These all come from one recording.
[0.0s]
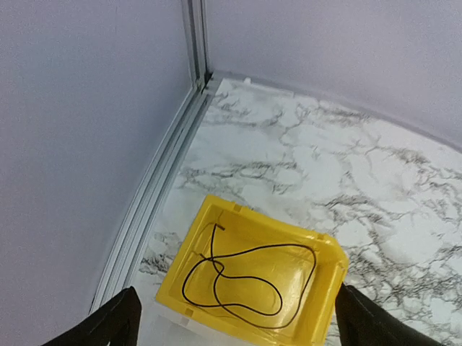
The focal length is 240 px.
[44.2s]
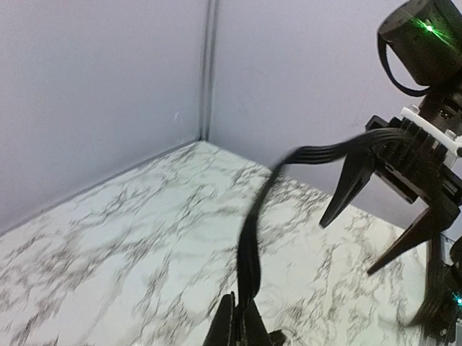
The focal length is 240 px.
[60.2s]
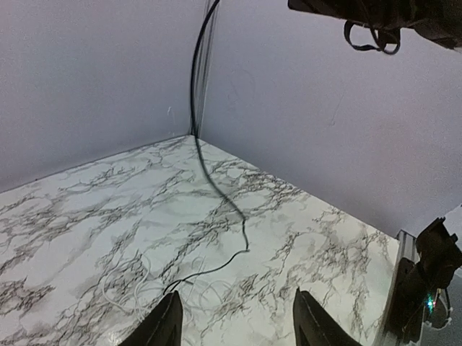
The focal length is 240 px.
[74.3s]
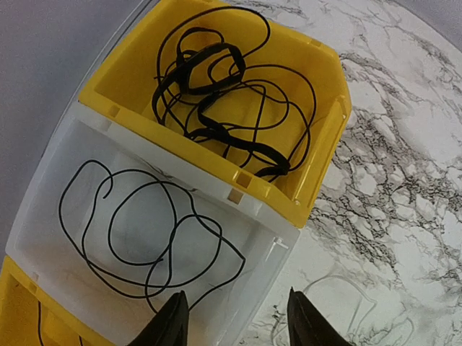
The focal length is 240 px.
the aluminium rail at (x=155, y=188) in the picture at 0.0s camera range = 14.2 inches
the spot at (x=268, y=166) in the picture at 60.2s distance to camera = 28.3 inches
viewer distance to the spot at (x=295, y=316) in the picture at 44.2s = 11.9 inches
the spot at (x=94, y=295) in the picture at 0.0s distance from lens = 11.7 inches
